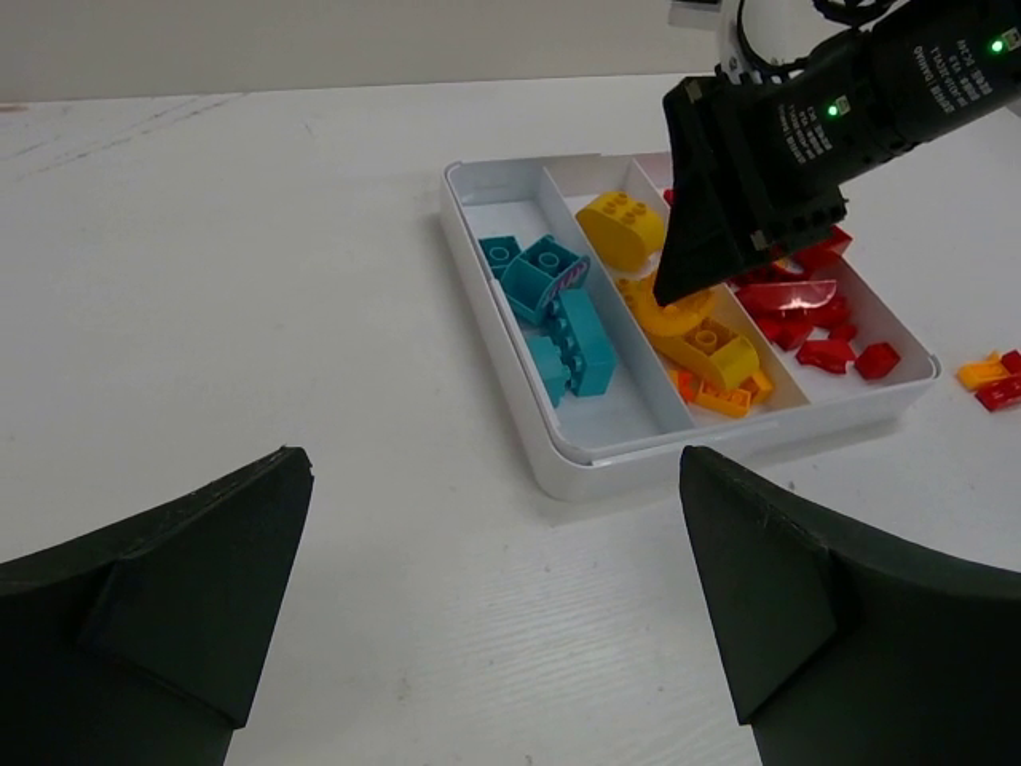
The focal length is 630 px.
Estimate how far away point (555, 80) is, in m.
0.641
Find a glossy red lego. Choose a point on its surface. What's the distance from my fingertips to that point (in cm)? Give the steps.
Where the fingertips would meet: pixel (490, 460), depth ≈ 14.9 cm
Glossy red lego: pixel (881, 358), depth ≈ 42.0 cm
Ahead = object depth - fingertip depth = 42.0 - 14.9 = 27.1 cm
Right of the fingertips ≈ 25.4 cm
Down from the fingertips ≈ -3.9 cm
Total distance = √(ahead² + right² + down²) = √(27.1² + 25.4² + (-3.9)²) = 37.3 cm
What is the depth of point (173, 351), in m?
0.382
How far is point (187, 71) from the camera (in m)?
0.536
